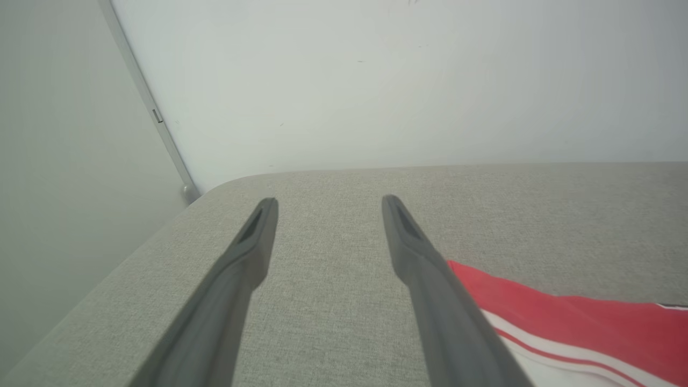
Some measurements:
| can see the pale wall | Yes |
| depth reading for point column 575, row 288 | 20.0 centimeters |
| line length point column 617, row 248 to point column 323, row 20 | 55.6 centimeters |
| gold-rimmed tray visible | No |
